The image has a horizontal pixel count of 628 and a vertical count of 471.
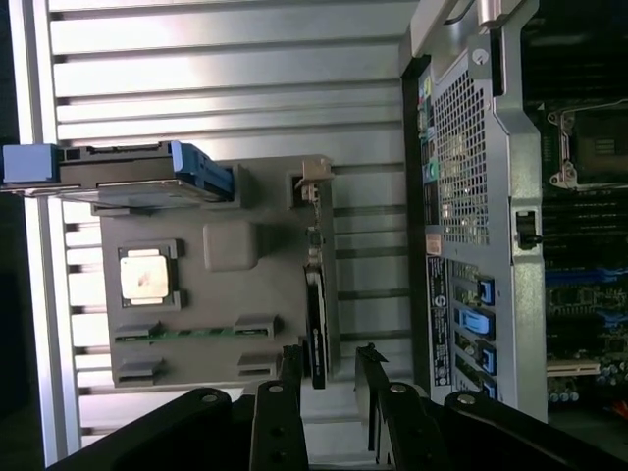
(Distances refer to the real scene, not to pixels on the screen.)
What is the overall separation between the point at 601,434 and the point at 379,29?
0.397m

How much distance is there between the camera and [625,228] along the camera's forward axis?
0.343 meters

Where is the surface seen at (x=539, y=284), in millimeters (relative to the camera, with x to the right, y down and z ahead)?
(116, 23, 197)

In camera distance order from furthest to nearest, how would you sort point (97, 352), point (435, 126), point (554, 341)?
point (97, 352) → point (554, 341) → point (435, 126)

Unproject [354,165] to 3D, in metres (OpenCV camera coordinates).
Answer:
(0.039, -0.070, 0.364)

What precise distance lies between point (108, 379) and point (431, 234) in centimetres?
33.4

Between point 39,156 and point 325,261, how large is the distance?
0.190 m

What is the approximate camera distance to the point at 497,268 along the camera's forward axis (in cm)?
21.3

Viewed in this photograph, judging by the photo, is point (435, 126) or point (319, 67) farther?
point (319, 67)

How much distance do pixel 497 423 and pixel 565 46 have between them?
0.376 metres

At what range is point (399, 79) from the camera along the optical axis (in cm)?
36.0

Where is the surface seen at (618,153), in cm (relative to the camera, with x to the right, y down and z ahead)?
(27.3, -7.7, 34.1)

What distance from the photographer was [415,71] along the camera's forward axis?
32.9 centimetres

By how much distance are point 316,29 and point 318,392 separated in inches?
13.57

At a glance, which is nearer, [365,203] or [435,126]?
[435,126]

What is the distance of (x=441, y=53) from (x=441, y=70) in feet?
0.038

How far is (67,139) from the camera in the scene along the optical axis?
36.5cm

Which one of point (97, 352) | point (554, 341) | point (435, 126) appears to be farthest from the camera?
point (97, 352)

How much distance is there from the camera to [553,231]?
1.131 ft

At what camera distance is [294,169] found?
359 mm

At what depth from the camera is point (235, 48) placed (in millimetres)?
362

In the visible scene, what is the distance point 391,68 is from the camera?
35.9 cm

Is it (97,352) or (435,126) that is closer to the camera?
(435,126)
